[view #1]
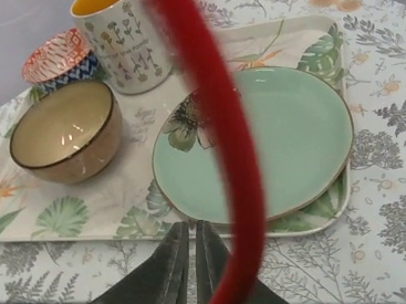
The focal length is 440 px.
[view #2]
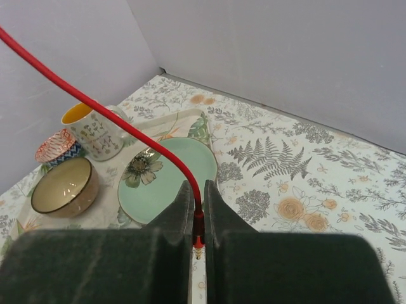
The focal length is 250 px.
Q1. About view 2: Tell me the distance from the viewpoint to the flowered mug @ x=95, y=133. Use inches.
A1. roughly 21 in

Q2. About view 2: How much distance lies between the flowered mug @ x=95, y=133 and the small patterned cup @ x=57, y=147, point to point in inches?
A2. roughly 7 in

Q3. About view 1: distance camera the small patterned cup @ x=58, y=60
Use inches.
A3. roughly 26 in

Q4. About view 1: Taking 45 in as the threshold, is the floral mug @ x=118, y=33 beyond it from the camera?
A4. no

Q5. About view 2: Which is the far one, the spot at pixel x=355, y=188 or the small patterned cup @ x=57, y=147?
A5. the small patterned cup @ x=57, y=147

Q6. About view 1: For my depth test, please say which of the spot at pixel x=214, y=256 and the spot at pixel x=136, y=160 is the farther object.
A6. the spot at pixel x=136, y=160

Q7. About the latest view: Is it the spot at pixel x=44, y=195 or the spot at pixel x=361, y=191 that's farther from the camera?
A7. the spot at pixel x=44, y=195

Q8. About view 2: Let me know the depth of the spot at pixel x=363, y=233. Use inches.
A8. roughly 13 in

